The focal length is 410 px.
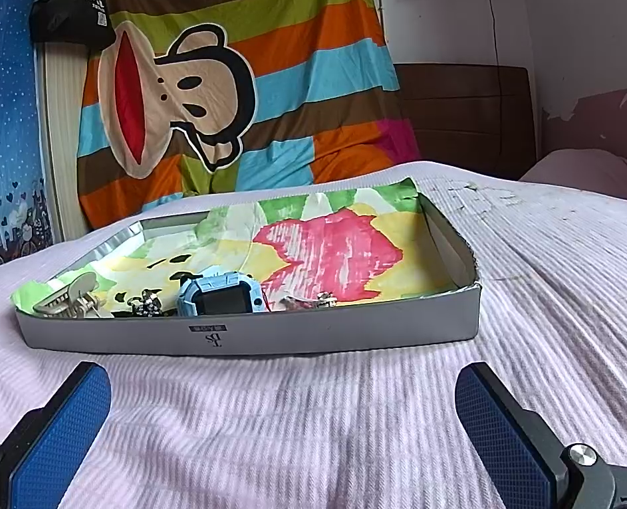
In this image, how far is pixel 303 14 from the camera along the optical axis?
4.981 feet

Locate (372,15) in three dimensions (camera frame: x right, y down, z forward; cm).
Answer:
(26.9, -101.6, 152.2)

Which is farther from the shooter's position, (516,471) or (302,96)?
(302,96)

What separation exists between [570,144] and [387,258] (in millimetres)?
1425

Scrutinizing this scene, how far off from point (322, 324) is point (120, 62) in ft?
5.374

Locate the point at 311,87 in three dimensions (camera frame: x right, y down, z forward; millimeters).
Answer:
(0, -646, 1491)

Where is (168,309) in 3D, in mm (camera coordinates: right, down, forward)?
(-116, 45, 312)

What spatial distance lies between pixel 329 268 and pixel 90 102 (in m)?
1.506

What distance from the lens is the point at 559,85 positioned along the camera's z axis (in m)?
1.333

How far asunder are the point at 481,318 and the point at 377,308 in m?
0.076

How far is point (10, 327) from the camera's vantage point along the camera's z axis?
0.274 metres

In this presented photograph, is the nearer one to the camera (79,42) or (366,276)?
(366,276)

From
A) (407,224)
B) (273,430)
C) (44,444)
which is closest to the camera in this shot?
(44,444)

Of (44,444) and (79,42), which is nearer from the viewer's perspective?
(44,444)

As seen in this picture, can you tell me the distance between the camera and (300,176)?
137.4 centimetres

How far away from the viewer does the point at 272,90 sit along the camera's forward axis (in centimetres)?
153.9

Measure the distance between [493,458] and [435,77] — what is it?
1.766 m

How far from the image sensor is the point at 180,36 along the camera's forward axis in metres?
1.523

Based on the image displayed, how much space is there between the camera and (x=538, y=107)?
155.0 centimetres

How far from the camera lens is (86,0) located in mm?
1096

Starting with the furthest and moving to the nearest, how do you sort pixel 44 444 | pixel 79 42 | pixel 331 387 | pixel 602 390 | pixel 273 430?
pixel 79 42 > pixel 331 387 > pixel 273 430 > pixel 602 390 > pixel 44 444

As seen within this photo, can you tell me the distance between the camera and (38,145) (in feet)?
3.722
